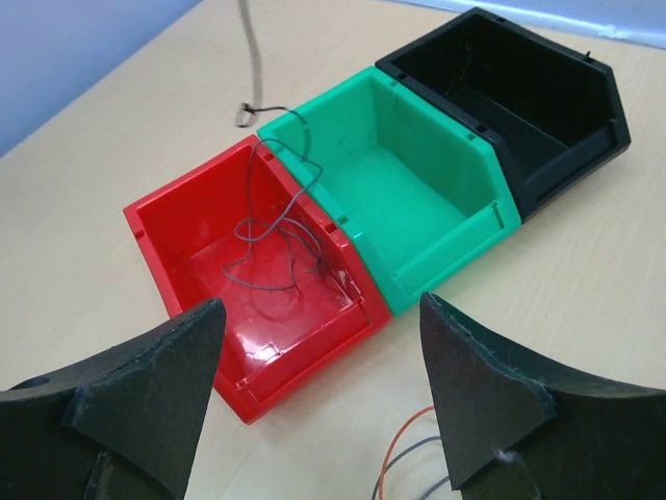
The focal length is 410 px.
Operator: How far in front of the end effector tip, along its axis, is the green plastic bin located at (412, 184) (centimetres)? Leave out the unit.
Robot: 20.5
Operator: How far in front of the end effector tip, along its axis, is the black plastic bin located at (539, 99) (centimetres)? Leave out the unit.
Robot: 25.5
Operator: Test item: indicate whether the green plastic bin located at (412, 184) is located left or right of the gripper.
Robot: right
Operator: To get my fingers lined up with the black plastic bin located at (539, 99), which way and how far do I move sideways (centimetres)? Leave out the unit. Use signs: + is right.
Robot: 18.8
